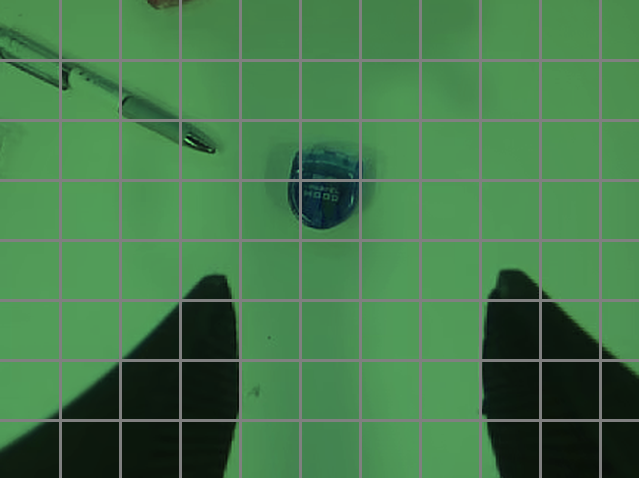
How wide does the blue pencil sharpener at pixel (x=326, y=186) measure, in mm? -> About 38 mm.
